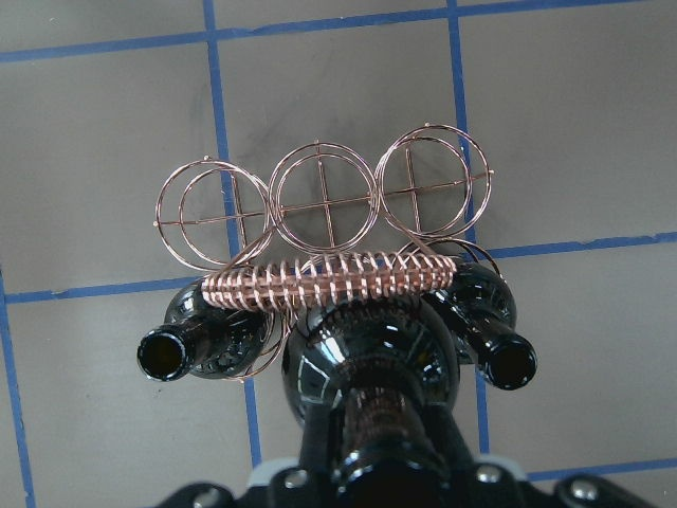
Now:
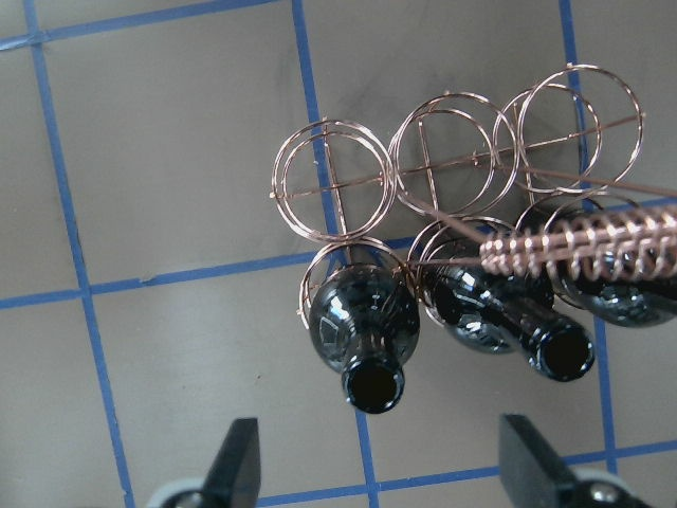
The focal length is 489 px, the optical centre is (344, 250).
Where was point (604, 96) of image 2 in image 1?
[490, 148]
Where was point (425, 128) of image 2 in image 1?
[325, 167]
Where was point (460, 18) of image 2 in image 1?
[361, 70]
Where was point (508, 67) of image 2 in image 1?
[403, 116]
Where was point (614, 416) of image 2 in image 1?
[492, 444]
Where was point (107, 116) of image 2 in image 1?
[31, 139]
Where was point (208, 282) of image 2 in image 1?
[117, 297]
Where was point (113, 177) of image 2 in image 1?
[33, 195]
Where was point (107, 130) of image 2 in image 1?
[30, 151]
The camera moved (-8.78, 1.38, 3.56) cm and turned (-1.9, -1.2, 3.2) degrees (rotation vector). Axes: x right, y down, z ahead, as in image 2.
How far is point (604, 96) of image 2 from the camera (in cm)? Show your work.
Same point in image 1: (490, 148)
Lens distortion: small
Without the rotation = (490, 148) rotated by (1.9, 1.2, -3.2) degrees = (496, 122)
Shift in x = 496 − 604 = -108 px
Pixels from centre = 496 − 344 = 152 px
Depth = (focal length × move right − pixels from centre × move ahead) ÷ shift = (489 × (-8.78) − 152 × 3.56) ÷ (-108) = (-4293.42 − 541.12) ÷ (-108) = -4834.54 ÷ (-108) = 44.8 cm
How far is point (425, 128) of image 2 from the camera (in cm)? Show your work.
Same point in image 1: (325, 167)
Lens distortion: small
Without the rotation = (325, 167) rotated by (1.9, 1.2, -3.2) degrees = (330, 151)
Shift in x = 330 − 425 = -95 px
Pixels from centre = 330 − 344 = -14 px
Depth = (focal length × move right − pixels from centre × move ahead) ÷ shift = (489 × (-8.78) − (-14) × 3.56) ÷ (-95) = (-4293.42 − (-49.84)) ÷ (-95) = -4243.58 ÷ (-95) = 44.7 cm
